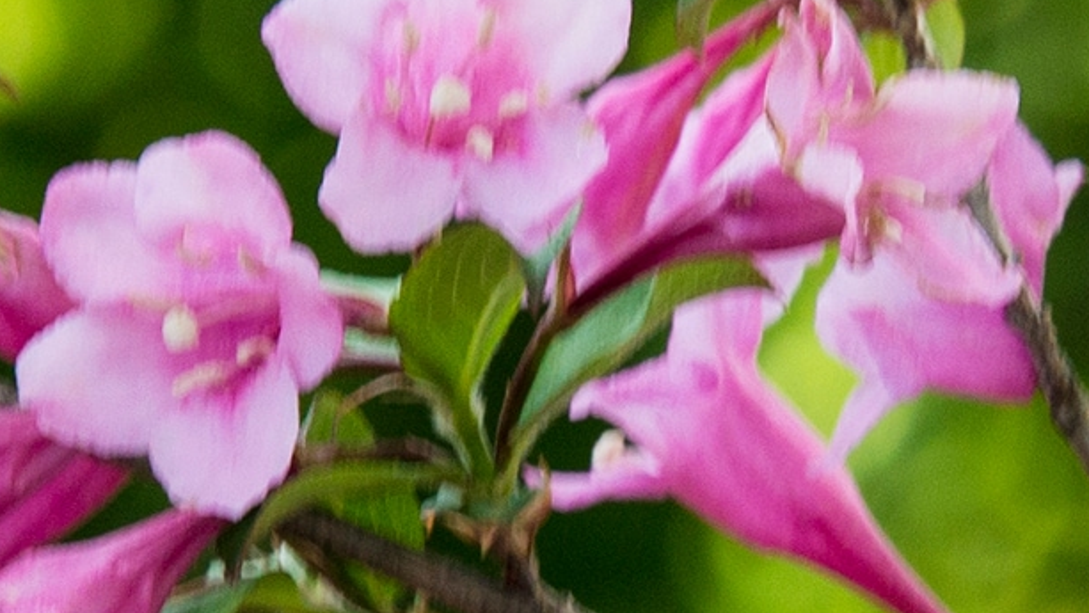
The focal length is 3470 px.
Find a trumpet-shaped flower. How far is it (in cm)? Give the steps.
Position in the image: (182, 320)
Edges: (153, 146), (210, 512)
Size in pixels = sqrt((210 - 153)**2 + (512 - 146)**2) = 370 px
Actual size ~ 3.1 cm
Distance from the camera = focal length * actual size / size in pixels = 3470 * 3.1 / 370 = 29.1 cm
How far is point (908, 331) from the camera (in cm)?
34.0
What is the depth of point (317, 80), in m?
0.29
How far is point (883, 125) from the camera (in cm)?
30.0
